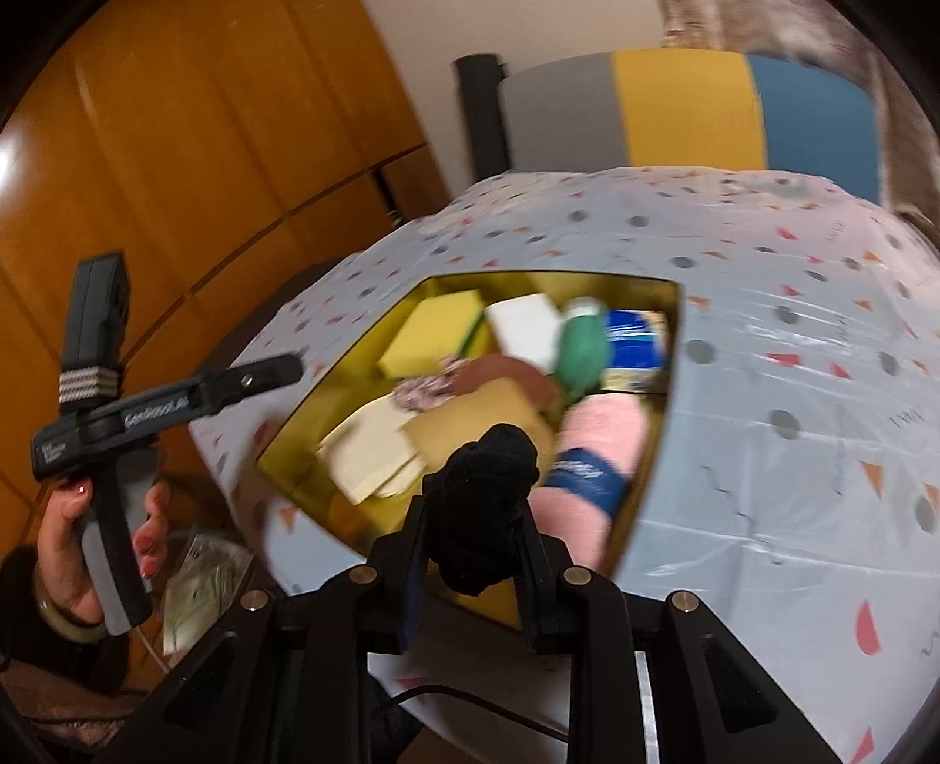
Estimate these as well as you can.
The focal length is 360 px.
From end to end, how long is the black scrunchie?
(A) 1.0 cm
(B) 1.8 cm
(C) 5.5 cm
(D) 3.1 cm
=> (C) 5.5 cm
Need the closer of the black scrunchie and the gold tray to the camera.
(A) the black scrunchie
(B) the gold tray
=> (A) the black scrunchie
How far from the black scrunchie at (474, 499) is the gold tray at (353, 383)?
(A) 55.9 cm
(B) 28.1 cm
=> (B) 28.1 cm
